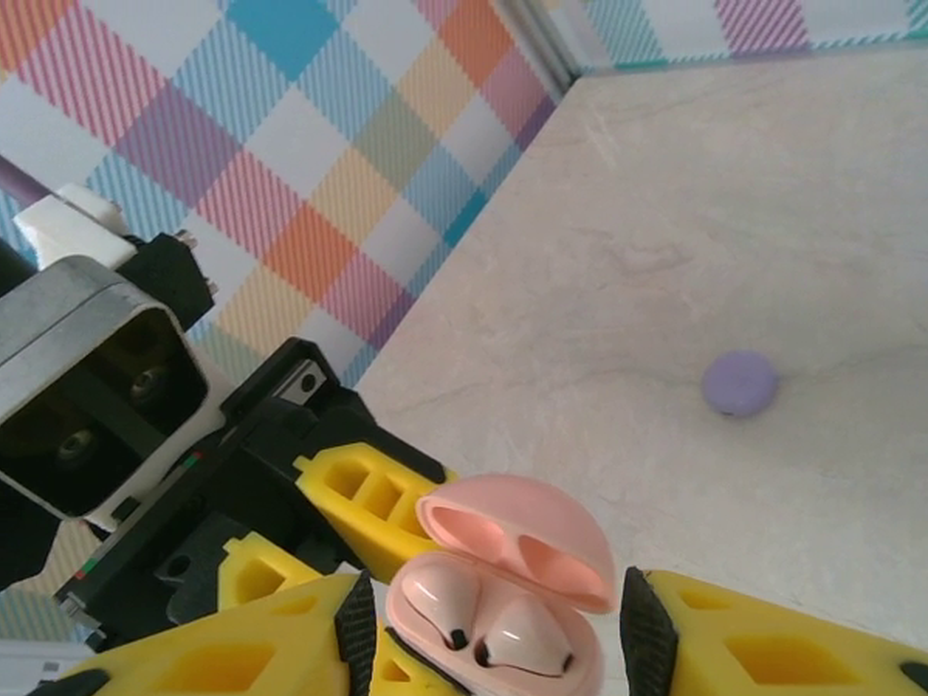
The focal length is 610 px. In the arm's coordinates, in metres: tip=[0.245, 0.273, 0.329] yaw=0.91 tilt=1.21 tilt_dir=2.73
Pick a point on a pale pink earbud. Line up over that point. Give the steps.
Pale pink earbud: at (527, 639)
Where the gripper would land: (595, 653)
Error right in the picture ≈ -0.010 m
Error up in the picture ≈ 0.002 m
Picture right, in the arm's axes = (cos(yaw), sin(yaw)) = (cos(0.91), sin(0.91)) = (0.614, 0.790)
Picture up, in the arm's axes = (-sin(yaw), cos(yaw)) = (-0.790, 0.614)
Move = error right × picture right + error up × picture up = -0.010 × (0.614, 0.790) + 0.002 × (-0.790, 0.614) = (-0.008, -0.007) m
Goal = tip + move = (0.245, 0.273) + (-0.008, -0.007) = (0.237, 0.266) m
Length of the move = √((-0.008)² + (-0.007)²) = 0.011 m
Lined up already (within 0.02 m)? 0.011 < 0.02, so yes
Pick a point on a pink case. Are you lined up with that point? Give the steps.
Pink case: at (530, 541)
Where the gripper would land: (595, 653)
Error right in the picture ≈ -0.007 m
Error up in the picture ≈ 0.020 m
Picture right, in the arm's axes = (cos(yaw), sin(yaw)) = (cos(0.91), sin(0.91)) = (0.614, 0.790)
Picture up, in the arm's axes = (-sin(yaw), cos(yaw)) = (-0.790, 0.614)
Move = error right × picture right + error up × picture up = -0.007 × (0.614, 0.790) + 0.020 × (-0.790, 0.614) = (-0.020, 0.007) m
Goal = tip + move = (0.245, 0.273) + (-0.020, 0.007) = (0.225, 0.280) m
Length of the move = √((-0.020)² + 0.007²) = 0.021 m
Lined up (within 0.02 m)? 0.021 ≥ 0.02, so no
